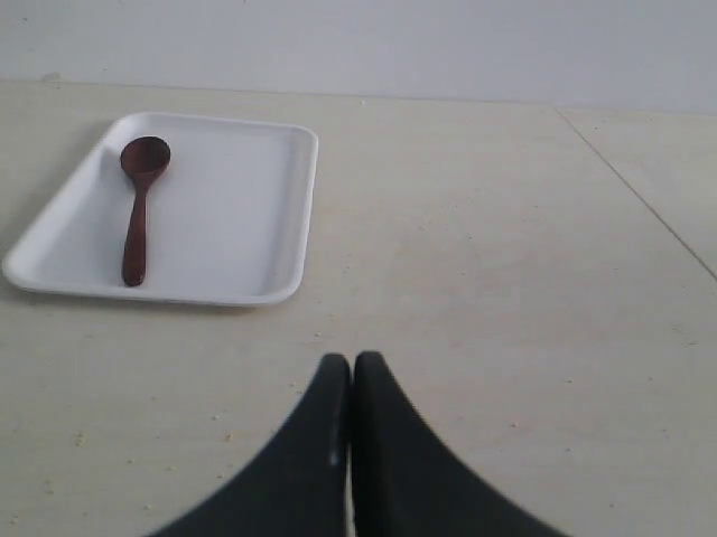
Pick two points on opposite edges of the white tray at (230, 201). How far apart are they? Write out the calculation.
Physical size: about 19.4 cm
Opposite edges: (54, 198), (309, 221)
Apparent size = sqrt((309 - 54)^2 + (221 - 198)^2) = 256 px
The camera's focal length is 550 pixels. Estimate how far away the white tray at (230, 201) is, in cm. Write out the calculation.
Depth = focal length * physical size / apparent size = 550 * 19.4 / 256 = 41.7 cm
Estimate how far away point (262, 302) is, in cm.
35.6
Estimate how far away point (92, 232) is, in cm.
41.1
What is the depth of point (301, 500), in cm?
6.6
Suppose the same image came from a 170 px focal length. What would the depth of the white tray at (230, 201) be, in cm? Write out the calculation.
Depth = focal length * physical size / apparent size = 170 * 19.4 / 256 = 12.9 cm
